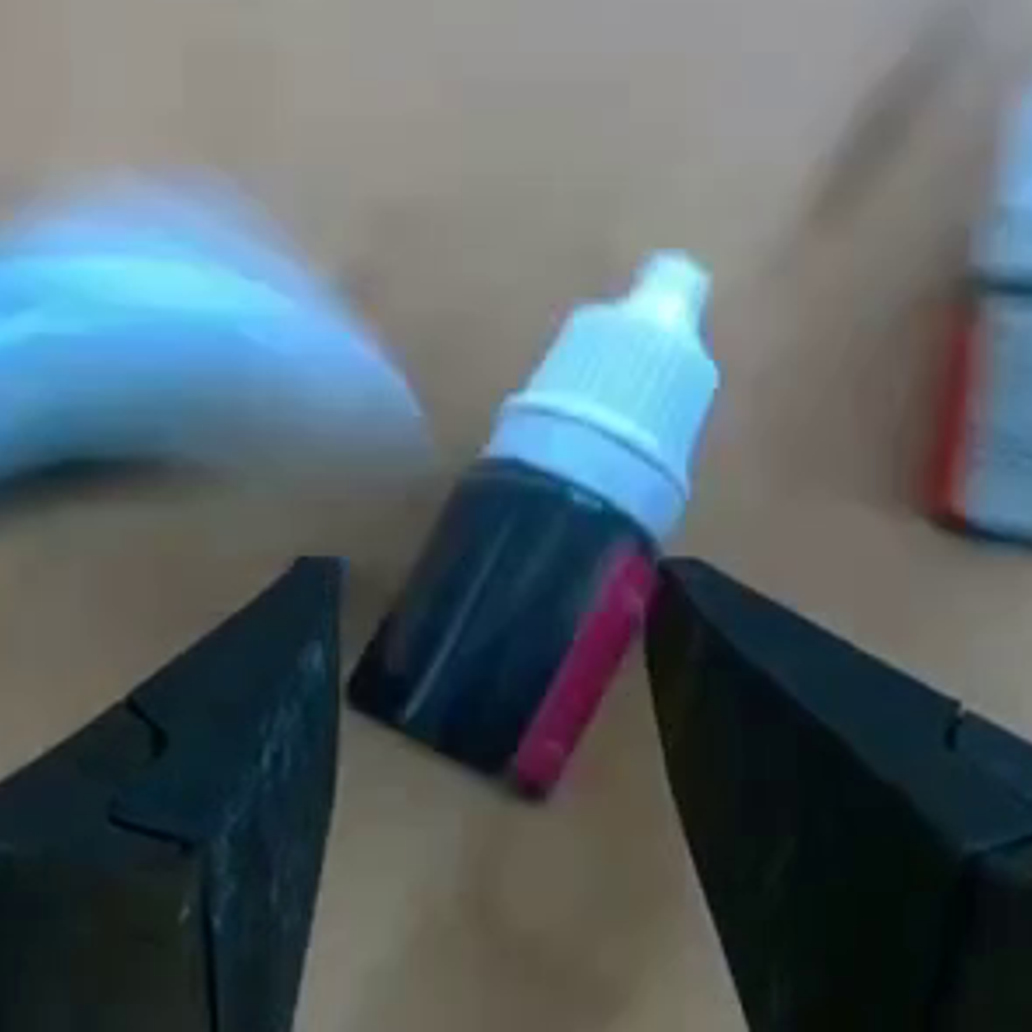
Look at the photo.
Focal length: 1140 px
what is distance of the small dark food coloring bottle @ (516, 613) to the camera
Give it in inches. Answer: 3.7 in
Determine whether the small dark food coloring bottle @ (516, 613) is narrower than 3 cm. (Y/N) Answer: Y
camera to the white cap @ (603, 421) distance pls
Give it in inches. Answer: 3.7 in
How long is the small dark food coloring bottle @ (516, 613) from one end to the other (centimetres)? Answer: 4.9 cm
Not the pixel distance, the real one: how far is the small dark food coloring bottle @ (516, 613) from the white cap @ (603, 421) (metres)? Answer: 0.018 m
